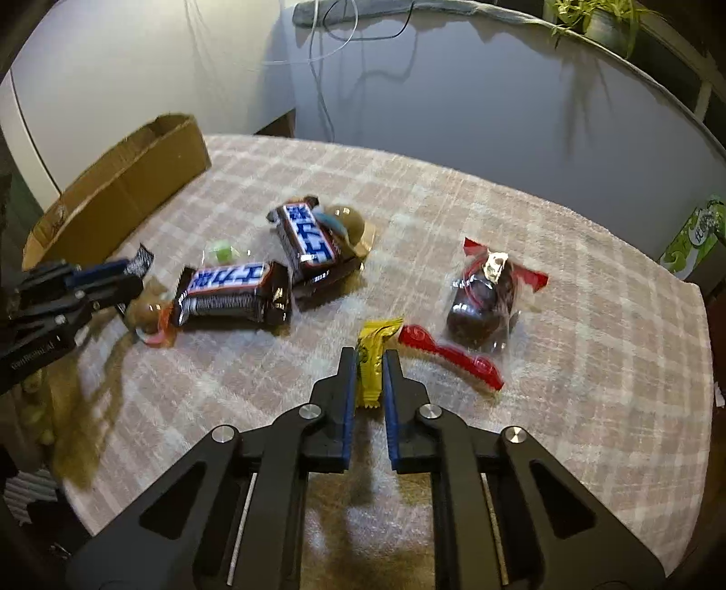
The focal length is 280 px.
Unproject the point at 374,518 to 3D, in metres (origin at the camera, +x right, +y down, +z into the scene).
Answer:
(0.004, 0.101, 0.092)

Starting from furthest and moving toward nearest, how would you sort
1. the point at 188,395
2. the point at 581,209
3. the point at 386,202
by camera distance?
the point at 581,209 > the point at 386,202 > the point at 188,395

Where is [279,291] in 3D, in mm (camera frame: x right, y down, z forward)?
(-47, 2, 149)

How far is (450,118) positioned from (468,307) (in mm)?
585

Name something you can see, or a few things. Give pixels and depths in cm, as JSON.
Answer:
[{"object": "small yellow foil-wrapped candy", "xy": [372, 363], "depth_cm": 11.8}, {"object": "black printed sachet", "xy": [141, 259], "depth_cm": 15.0}]

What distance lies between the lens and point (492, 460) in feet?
0.202

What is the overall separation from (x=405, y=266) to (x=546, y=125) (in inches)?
21.76

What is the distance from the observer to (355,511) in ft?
0.310

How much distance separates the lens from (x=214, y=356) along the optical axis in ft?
0.456

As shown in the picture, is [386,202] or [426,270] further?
[386,202]

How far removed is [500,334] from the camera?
0.452 ft

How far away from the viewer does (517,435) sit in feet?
0.207

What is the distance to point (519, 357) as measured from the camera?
0.435 ft

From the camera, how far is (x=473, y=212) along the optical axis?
19.6cm

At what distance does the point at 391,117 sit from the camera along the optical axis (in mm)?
594

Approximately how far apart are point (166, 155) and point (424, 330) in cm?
27.9

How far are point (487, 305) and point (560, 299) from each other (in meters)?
0.079

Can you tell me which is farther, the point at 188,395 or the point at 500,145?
the point at 500,145
